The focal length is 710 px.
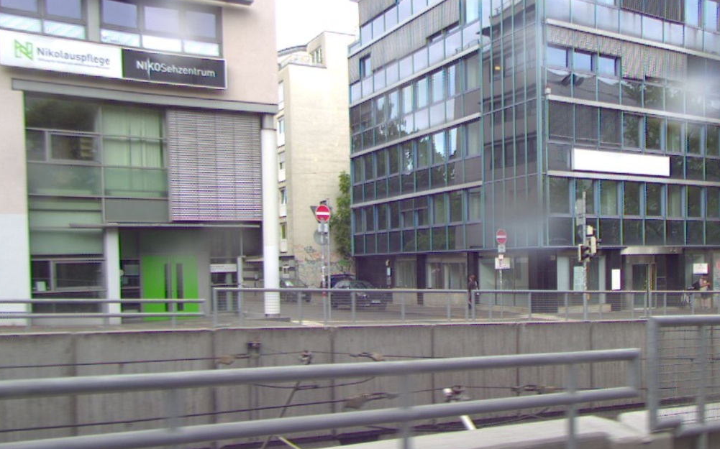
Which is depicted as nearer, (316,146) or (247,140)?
(247,140)

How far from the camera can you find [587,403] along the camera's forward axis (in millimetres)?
14440

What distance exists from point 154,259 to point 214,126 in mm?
4693

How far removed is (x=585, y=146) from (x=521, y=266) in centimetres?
766

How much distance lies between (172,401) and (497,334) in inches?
243

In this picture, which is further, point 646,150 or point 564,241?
point 646,150

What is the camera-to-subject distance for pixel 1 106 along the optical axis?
66.9ft

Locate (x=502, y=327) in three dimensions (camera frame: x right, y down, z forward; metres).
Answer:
(2.75, 1.92, 13.43)

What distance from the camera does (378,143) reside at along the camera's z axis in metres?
42.7

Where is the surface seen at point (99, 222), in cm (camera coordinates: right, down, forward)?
(-785, -4, 2189)

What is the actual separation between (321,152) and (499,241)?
100ft

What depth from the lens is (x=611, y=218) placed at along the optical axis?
1265 inches

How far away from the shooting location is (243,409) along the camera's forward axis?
10930 mm

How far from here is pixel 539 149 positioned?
30587mm

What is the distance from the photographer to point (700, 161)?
35646mm

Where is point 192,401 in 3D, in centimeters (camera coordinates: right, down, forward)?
(-251, 257, 1057)

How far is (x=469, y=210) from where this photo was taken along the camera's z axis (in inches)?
1387

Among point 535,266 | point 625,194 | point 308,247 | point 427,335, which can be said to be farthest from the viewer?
point 308,247

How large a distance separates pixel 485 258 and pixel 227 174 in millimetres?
16143

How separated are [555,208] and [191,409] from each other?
23103 mm

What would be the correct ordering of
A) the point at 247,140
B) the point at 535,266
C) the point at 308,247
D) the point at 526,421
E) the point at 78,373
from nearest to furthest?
the point at 78,373, the point at 526,421, the point at 247,140, the point at 535,266, the point at 308,247

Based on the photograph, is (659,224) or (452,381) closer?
(452,381)

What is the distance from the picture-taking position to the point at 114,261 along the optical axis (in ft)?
72.1
